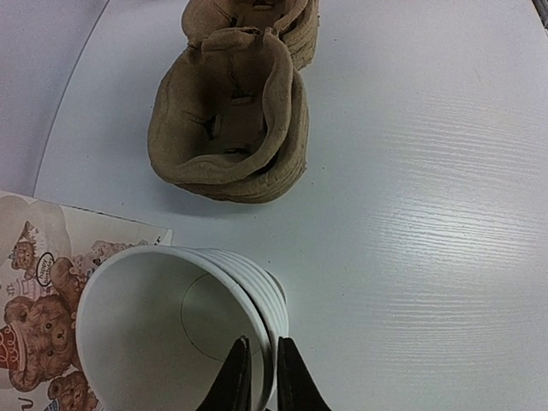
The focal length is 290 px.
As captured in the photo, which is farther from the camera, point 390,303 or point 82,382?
point 390,303

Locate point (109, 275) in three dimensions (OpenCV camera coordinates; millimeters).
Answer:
(-64, 31, 106)

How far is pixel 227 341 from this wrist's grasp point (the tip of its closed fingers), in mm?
78

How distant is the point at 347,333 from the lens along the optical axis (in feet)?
0.73

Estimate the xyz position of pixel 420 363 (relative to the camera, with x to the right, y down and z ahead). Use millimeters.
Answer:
(136, 143, 204)

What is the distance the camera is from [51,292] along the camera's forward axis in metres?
0.13

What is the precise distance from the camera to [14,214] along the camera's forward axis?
0.11 meters

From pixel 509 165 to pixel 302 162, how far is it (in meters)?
0.22

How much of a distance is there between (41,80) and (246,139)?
0.38m

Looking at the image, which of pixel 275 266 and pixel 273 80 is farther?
pixel 275 266

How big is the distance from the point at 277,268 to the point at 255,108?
0.437 feet

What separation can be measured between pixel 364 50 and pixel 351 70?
0.105 feet

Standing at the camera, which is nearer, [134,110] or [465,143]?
[465,143]

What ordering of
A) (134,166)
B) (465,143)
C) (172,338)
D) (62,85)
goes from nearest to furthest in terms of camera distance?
(172,338) < (465,143) < (134,166) < (62,85)

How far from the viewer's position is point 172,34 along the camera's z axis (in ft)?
1.07

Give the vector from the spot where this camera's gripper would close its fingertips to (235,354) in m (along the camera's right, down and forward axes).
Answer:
(-0.009, -0.006, -0.014)

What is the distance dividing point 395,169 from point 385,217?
45mm

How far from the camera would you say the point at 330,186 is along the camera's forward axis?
9.86 inches

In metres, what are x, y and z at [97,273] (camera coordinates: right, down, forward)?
(-0.068, 0.029, 0.102)

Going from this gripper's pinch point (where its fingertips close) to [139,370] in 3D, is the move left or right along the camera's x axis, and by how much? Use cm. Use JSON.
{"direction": "left", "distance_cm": 6.2}

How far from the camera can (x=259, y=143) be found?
20.1 cm

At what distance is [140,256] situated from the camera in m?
0.11

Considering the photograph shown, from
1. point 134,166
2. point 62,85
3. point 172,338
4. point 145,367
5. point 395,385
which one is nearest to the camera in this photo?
point 145,367

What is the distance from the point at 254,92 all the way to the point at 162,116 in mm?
70

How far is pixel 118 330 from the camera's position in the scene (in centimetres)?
11.7

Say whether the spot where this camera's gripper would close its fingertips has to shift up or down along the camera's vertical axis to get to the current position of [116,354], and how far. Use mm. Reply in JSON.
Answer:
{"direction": "down", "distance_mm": 19}

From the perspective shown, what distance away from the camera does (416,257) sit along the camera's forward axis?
224 millimetres
